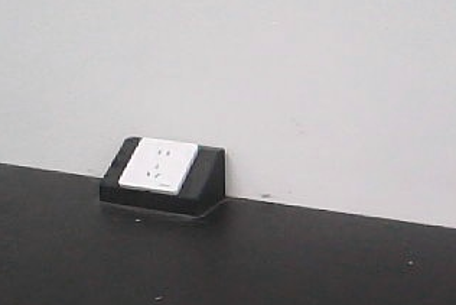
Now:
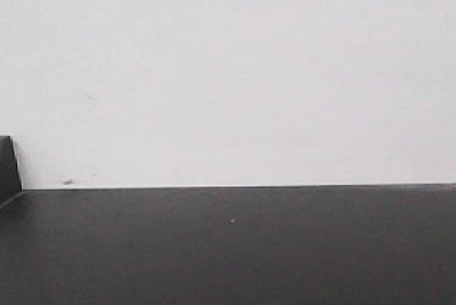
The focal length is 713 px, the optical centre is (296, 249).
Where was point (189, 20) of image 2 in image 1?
[401, 65]
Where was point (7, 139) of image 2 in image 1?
[221, 152]
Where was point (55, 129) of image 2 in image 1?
[263, 147]
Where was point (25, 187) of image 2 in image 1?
[228, 194]
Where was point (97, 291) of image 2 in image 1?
out of view
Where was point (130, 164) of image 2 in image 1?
[324, 187]
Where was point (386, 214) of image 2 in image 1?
out of view
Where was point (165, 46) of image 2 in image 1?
[374, 86]
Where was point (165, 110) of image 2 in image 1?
[363, 144]
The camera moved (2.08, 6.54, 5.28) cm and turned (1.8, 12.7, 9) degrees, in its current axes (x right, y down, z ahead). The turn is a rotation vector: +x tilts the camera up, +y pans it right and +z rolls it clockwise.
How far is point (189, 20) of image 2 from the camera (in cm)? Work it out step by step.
Same point in image 1: (401, 65)
Lens distortion: small
With the camera's turn undone = (401, 65) rotated by (-1.8, -12.7, -9) degrees = (215, 88)
Disparity in y = 88 − 20 = 68 px
Pixels from centre = 88 − 249 = -161 px
Depth = (focal length × move down − pixels from centre × move ahead) ÷ disparity = (713 × 6.54 − (-161) × 5.28) ÷ 68 = (4663.02 − (-850.08)) ÷ 68 = 5513.1 ÷ 68 = 81.1 cm
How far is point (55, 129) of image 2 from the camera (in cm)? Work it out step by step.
Same point in image 1: (263, 147)
Lens distortion: small
With the camera's turn undone = (263, 147) rotated by (-1.8, -12.7, -9) degrees = (87, 186)
Disparity in y = 186 − 129 = 57 px
Pixels from centre = 186 − 249 = -63 px
Depth = (focal length × move down − pixels from centre × move ahead) ÷ disparity = (713 × 6.54 − (-63) × 5.28) ÷ 57 = (4663.02 − (-332.64)) ÷ 57 = 4995.66 ÷ 57 = 87.6 cm
